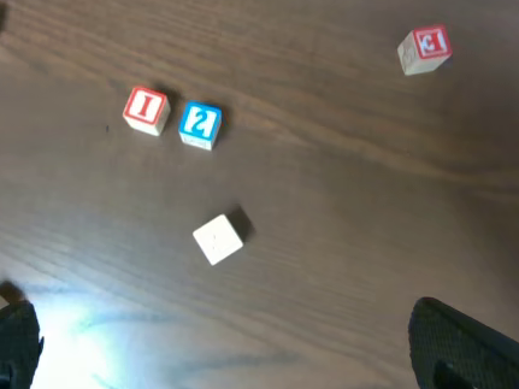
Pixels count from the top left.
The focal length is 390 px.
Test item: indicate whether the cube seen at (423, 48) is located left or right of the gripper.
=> right
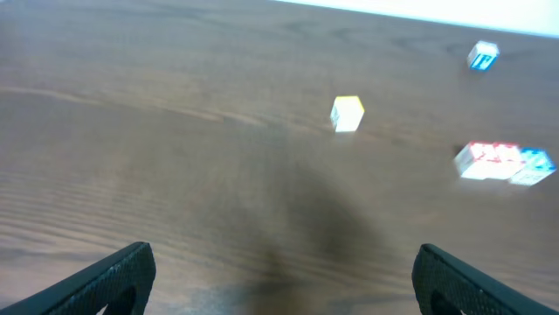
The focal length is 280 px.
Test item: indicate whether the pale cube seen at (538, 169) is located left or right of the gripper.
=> right
